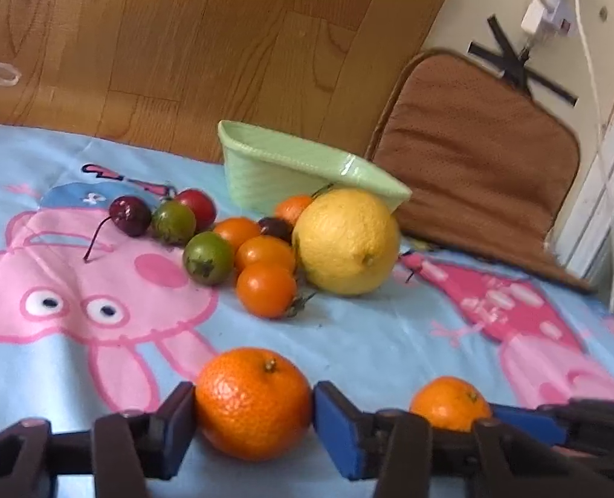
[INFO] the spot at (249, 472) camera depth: 6 inches
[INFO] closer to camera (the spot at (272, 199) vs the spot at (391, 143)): the spot at (272, 199)
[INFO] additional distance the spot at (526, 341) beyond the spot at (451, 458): 9 inches
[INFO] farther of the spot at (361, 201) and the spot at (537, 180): the spot at (537, 180)
